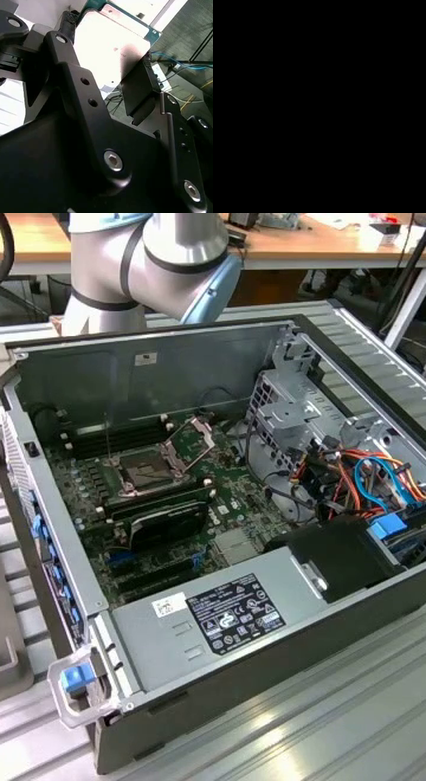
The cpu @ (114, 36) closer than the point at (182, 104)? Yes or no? Yes
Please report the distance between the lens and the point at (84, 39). 14.1 centimeters
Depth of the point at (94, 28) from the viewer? 13.8 centimeters
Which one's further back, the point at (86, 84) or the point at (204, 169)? The point at (204, 169)
